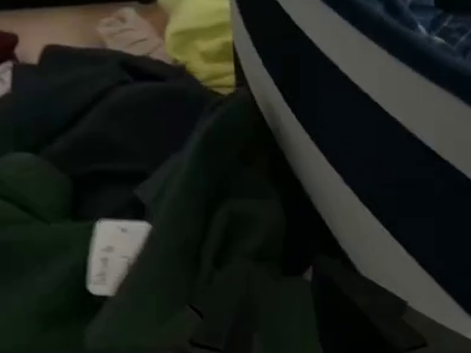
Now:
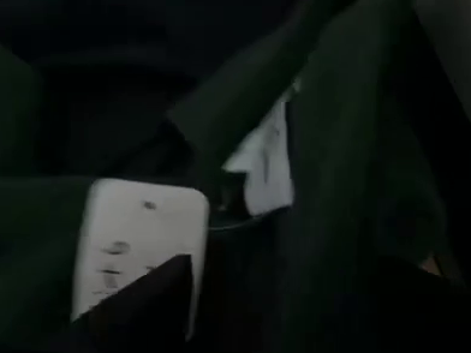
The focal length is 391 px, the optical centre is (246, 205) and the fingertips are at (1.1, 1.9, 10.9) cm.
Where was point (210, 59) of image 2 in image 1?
[157, 165]
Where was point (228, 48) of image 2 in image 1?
[166, 159]
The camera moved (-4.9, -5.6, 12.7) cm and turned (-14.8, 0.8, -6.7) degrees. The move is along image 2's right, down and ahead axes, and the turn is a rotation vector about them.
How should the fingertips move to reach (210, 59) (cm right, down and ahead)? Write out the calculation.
Same point in image 1: (157, 165)
Lens distortion: small
Without the rotation = (157, 165) rotated by (14.8, -0.8, 6.7) degrees = (157, 46)
Shift in x = 157 - 210 = -53 px
Pixels from centre = 157 - 246 = -89 px
Depth = (focal length * move right - pixels from centre * move ahead) / shift = (391 * (-4.9) - (-89) * 12.7) / (-53) = (-1915.9 - (-1130.3)) / (-53) = -785.6 / (-53) = 14.8 cm
Right of the camera = (x - centre x) * depth / focal length = (210 - 246) * 14.8 / 391 = -1.4 cm
Down from the camera = (y - centre y) * depth / focal length = (59 - 205) * 14.8 / 391 = -5.5 cm
Offset = (right, down, depth) - fingertips = (-1.4, -5.5, 14.8) - (1.1, 1.9, 10.9) = (-2.5, -7.4, 3.9) cm
Is that point where the fingertips would close? no
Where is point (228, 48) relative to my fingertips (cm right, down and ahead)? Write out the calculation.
Same point in image 1: (166, 159)
Lens distortion: small
Without the rotation = (166, 159) rotated by (14.8, -0.8, 6.7) degrees = (167, 40)
Shift in x = 167 - 228 = -61 px
Pixels from centre = 167 - 246 = -79 px
Depth = (focal length * move right - pixels from centre * move ahead) / shift = (391 * (-4.9) - (-79) * 12.7) / (-61) = (-1915.9 - (-1003.3)) / (-61) = -912.6 / (-61) = 15.0 cm
Right of the camera = (x - centre x) * depth / focal length = (228 - 246) * 15.0 / 391 = -0.7 cm
Down from the camera = (y - centre y) * depth / focal length = (48 - 205) * 15.0 / 391 = -6.0 cm
Offset = (right, down, depth) - fingertips = (-0.7, -6.0, 15.0) - (1.1, 1.9, 10.9) = (-1.8, -7.9, 4.1) cm
Is that point where the fingertips would close? no
